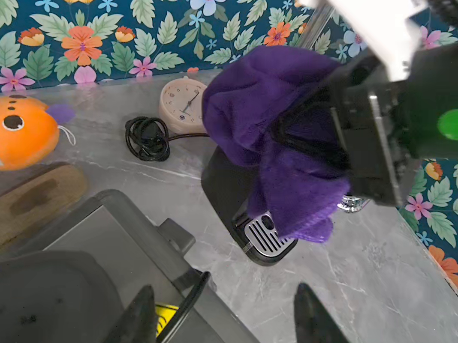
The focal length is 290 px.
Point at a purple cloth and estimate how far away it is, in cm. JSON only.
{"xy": [299, 189], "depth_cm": 19.8}
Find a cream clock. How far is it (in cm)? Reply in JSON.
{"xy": [182, 93], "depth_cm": 62.2}
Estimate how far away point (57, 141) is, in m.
0.458
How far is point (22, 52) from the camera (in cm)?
51.0
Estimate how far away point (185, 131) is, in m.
0.584
